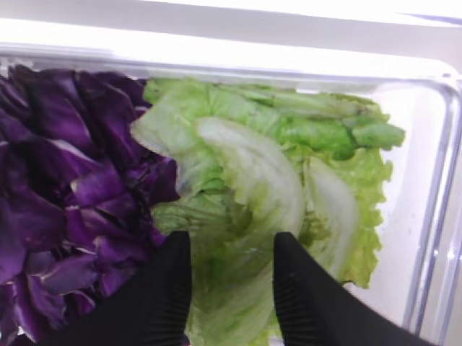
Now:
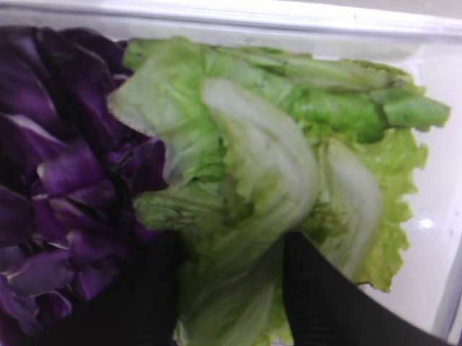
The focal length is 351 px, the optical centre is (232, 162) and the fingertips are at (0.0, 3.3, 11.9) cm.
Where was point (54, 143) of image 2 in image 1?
[89, 162]
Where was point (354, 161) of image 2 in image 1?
[332, 175]
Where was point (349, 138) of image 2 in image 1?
[326, 156]
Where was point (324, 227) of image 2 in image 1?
[311, 232]
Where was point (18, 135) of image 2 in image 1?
[58, 156]
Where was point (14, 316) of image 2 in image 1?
[44, 313]
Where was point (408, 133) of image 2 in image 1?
[377, 152]
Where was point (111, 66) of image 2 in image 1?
[133, 100]
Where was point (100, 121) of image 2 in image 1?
[123, 144]
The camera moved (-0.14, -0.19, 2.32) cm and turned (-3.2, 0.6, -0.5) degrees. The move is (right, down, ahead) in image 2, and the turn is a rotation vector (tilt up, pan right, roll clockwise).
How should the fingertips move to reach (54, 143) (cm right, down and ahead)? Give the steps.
Same point in image 1: (89, 162)
Lens distortion: small
With the camera's turn undone = (89, 162) rotated by (3.2, -0.6, 0.5) degrees = (85, 141)
Disparity in x = 85 - 54 = 31 px
Pixels from centre = 85 - 232 = -147 px
Depth = (focal length · move right - pixels from centre · move ahead) / disparity = (351 · (-0.14) - (-147) · 2.32) / 31 = (-49.14 - (-341.04)) / 31 = 291.9 / 31 = 9.4 cm
Right of the camera = (x - centre x) · depth / focal length = (54 - 232) · 9.4 / 351 = -4.8 cm
Down from the camera = (y - centre y) · depth / focal length = (143 - 162) · 9.4 / 351 = -0.5 cm
From the fingertips = (right, down, depth) - fingertips = (-4.8, -0.5, 9.4) - (0.0, 3.3, 11.9) = (-4.8, -3.8, -2.5) cm
Between the fingers? no
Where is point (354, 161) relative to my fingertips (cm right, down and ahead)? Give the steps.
Same point in image 1: (332, 175)
Lens distortion: small
With the camera's turn undone = (332, 175) rotated by (3.2, -0.6, 0.5) degrees = (328, 156)
Disparity in x = 328 - 354 = -26 px
Pixels from centre = 328 - 232 = 96 px
Depth = (focal length · move right - pixels from centre · move ahead) / disparity = (351 · (-0.14) - 96 · 2.32) / (-26) = (-49.14 - 222.72) / (-26) = -271.86 / (-26) = 10.5 cm
Right of the camera = (x - centre x) · depth / focal length = (354 - 232) · 10.5 / 351 = 3.6 cm
Down from the camera = (y - centre y) · depth / focal length = (161 - 162) · 10.5 / 351 = 0.0 cm
From the fingertips = (right, down, depth) - fingertips = (3.6, 0.0, 10.5) - (0.0, 3.3, 11.9) = (3.6, -3.3, -1.4) cm
Between the fingers? no
